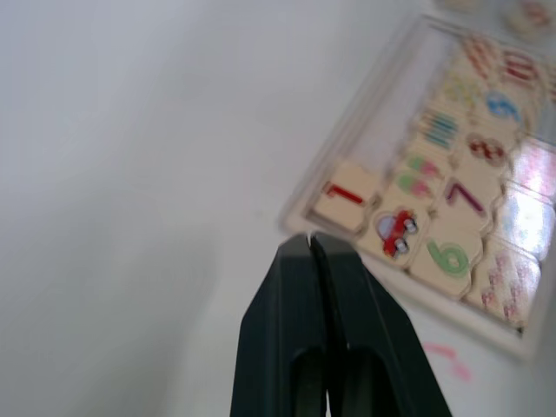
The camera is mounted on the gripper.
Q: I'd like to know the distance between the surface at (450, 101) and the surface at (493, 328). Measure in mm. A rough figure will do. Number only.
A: 125
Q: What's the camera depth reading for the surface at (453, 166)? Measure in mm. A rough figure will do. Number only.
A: 179
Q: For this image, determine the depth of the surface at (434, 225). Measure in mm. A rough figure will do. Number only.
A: 165
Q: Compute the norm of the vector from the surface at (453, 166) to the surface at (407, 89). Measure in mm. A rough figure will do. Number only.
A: 57
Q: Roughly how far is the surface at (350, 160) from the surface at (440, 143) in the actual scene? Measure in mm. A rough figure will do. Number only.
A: 51
